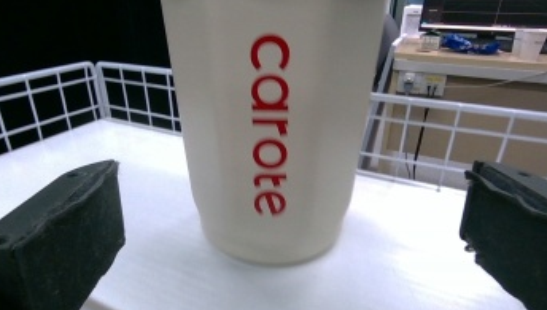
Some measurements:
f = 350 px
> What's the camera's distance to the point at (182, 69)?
11.7cm
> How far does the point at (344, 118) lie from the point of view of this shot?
12.2cm
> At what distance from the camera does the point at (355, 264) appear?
14.9cm
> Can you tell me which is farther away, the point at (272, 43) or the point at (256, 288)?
The point at (256, 288)
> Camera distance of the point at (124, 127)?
29.3cm
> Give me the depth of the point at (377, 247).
15.9cm
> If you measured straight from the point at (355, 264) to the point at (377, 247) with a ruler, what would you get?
1.7cm
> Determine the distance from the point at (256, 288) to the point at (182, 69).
8.7cm
